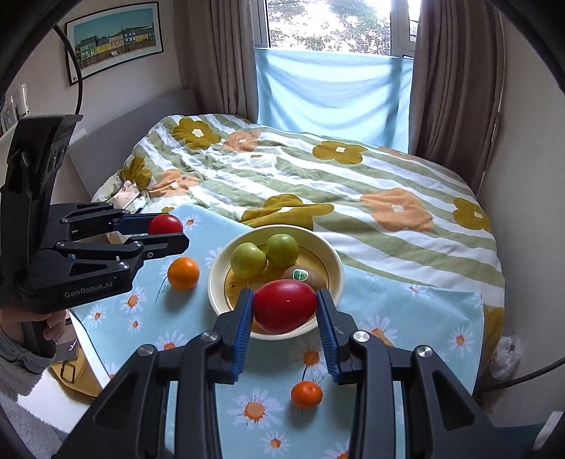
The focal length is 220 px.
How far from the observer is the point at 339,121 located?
1.298 m

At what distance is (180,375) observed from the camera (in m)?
0.052

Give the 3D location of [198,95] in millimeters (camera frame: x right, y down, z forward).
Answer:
(-664, -1149, 1327)

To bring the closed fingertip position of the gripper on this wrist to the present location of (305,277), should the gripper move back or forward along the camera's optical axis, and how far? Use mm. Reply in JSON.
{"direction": "forward", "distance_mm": 160}

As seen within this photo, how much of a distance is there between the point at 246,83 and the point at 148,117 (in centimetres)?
72.7

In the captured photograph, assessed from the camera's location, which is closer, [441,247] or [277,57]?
[441,247]

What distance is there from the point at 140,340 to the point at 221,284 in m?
0.172

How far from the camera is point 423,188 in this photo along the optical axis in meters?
0.790

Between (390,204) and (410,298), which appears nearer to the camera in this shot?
(410,298)

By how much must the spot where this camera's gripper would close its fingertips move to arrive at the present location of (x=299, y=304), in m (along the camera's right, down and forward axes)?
(0.007, -0.005, -0.026)

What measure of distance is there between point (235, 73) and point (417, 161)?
4.308 ft

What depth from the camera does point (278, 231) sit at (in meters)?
0.375

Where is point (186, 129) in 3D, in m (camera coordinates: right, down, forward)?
(-0.582, -0.673, 1.092)

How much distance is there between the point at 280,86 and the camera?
1273 mm

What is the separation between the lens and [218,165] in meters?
1.032

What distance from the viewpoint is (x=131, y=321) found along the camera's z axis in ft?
0.949

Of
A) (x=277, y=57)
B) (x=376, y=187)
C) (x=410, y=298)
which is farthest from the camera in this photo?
(x=277, y=57)

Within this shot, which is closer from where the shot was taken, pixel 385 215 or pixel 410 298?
pixel 410 298

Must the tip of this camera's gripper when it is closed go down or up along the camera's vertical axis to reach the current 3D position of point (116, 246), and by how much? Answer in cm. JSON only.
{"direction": "up", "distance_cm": 3.3}

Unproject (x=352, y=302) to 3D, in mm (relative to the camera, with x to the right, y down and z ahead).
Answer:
(103, 91, 303)

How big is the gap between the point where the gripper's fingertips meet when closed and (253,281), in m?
0.210

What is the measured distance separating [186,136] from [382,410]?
4.488 feet

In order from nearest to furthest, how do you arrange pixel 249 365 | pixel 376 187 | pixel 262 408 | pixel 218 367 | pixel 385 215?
pixel 218 367 < pixel 262 408 < pixel 249 365 < pixel 385 215 < pixel 376 187

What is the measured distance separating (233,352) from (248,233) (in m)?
0.307

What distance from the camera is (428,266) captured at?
1.719 feet

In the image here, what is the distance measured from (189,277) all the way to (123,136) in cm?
126.5

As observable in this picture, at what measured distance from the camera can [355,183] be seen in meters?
0.828
